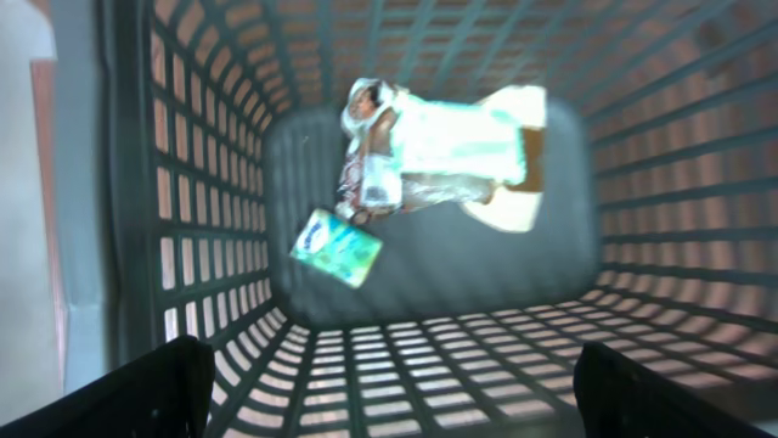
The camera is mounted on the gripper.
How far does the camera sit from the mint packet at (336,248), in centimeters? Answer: 38.1cm
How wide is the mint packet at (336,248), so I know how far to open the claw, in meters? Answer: 0.050m
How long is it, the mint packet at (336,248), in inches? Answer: 2.9in
